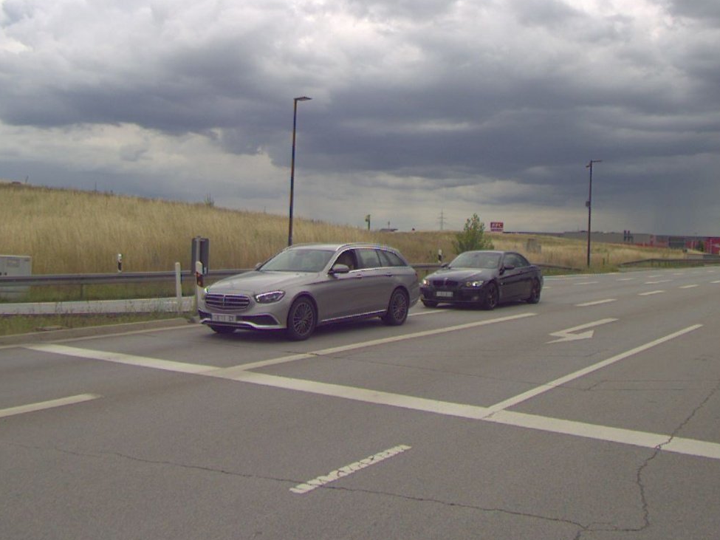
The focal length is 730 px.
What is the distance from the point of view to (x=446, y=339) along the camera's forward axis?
1092cm

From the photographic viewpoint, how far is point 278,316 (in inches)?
438

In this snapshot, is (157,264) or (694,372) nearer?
(694,372)

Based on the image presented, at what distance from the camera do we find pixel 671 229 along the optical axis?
79.4 m

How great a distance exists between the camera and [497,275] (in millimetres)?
18135

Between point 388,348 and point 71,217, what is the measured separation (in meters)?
27.8

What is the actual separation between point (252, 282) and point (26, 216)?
27.2 m

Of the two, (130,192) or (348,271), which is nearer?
(348,271)

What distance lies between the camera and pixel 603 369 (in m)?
8.87

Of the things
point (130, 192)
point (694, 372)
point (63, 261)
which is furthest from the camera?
point (130, 192)

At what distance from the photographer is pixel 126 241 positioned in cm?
2847

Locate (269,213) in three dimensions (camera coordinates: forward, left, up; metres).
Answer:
(43.59, 5.47, 3.30)

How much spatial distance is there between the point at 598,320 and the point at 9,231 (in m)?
23.3

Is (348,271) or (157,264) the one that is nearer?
(348,271)

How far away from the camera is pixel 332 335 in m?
11.1

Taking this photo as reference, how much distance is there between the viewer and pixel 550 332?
12.1 metres

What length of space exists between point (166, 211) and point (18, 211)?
25.9 ft

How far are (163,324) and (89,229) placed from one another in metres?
19.0

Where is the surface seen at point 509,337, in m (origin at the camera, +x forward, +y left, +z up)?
(11.38, -2.23, -0.96)

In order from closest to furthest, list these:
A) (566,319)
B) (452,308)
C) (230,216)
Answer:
1. (566,319)
2. (452,308)
3. (230,216)

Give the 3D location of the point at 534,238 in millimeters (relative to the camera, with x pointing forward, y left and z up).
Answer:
(66877, -15388, 2762)

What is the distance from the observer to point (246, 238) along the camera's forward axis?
31510mm

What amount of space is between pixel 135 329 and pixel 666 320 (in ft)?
31.7
